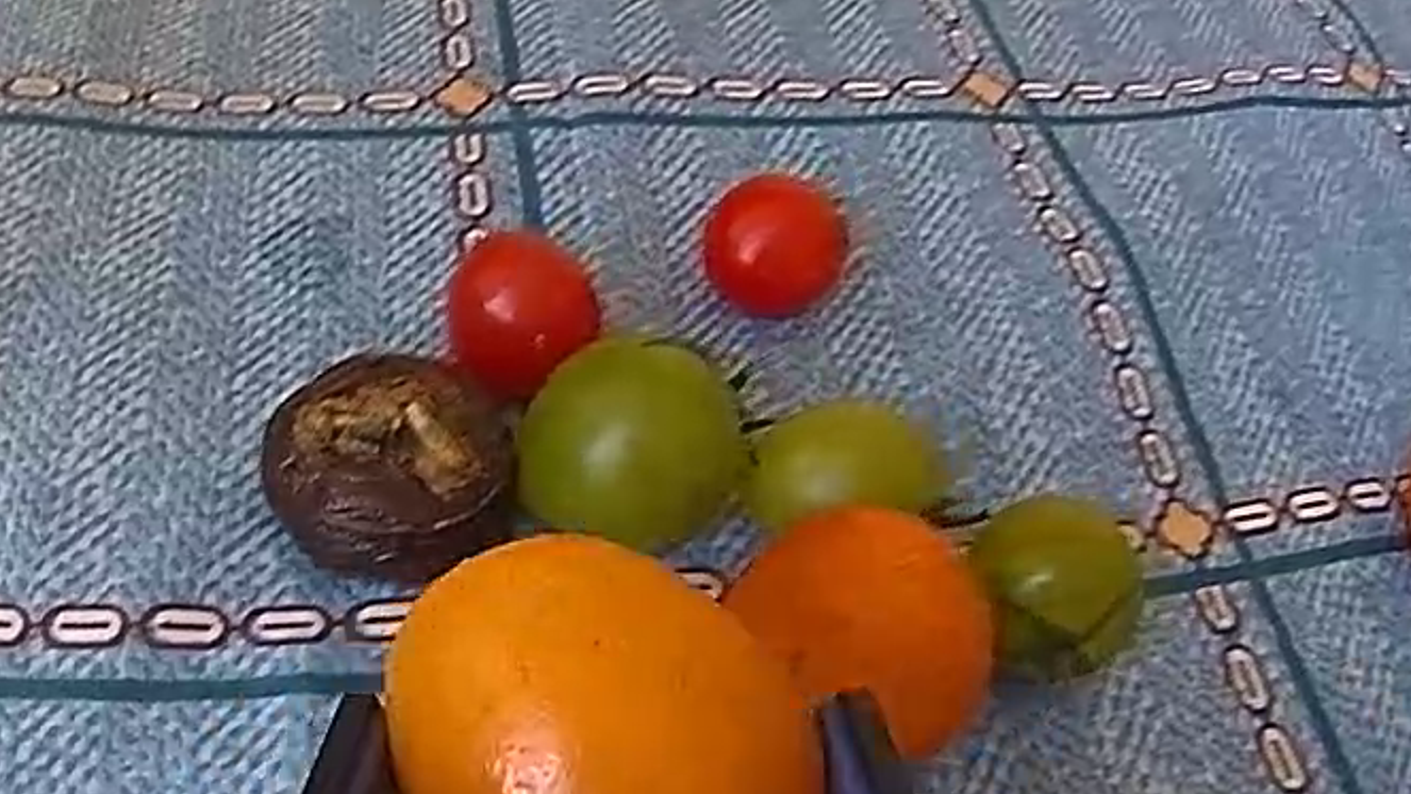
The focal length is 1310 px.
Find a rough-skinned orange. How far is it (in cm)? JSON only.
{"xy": [601, 741], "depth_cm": 10.3}
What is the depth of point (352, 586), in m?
0.201
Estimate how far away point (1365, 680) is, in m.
0.203
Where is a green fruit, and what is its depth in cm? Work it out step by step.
Location: (624, 443)
Endpoints: (524, 413), (745, 468)
Size in the image = √((745 − 524)² + (468 − 413)²) = 228 px
Actual size ≈ 3.4 cm
Distance from the camera = focal length × actual size ÷ size in the image = 1310 × 3.4 ÷ 228 = 19.5 cm
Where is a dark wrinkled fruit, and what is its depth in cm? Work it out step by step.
Location: (388, 454)
Endpoints: (260, 466), (513, 466)
Size in the image = 513 − 260 = 253 px
Actual size ≈ 3.9 cm
Distance from the camera = focal length × actual size ÷ size in the image = 1310 × 3.9 ÷ 253 = 20.2 cm
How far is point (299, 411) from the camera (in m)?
0.198
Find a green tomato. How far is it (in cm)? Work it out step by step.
Location: (837, 454)
Endpoints: (755, 472), (936, 448)
Size in the image = √((936 − 755)² + (472 − 448)²) = 183 px
Actual size ≈ 2.9 cm
Distance from the camera = focal length × actual size ÷ size in the image = 1310 × 2.9 ÷ 183 = 20.8 cm
